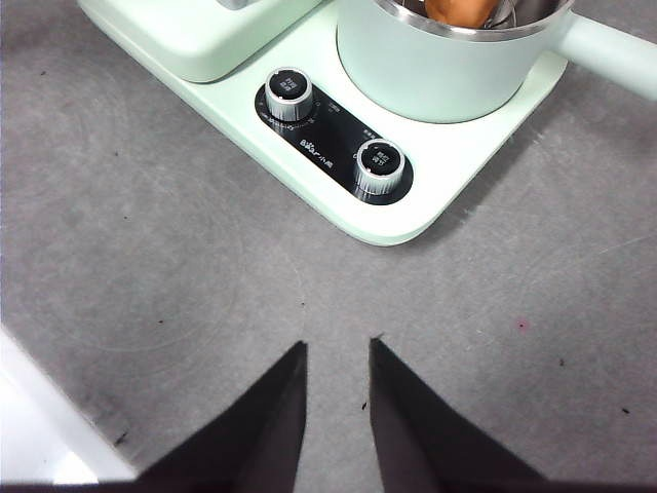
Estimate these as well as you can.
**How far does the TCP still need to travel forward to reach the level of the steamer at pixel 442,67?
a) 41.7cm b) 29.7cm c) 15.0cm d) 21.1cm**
d

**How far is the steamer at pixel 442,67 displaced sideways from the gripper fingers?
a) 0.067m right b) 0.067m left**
a

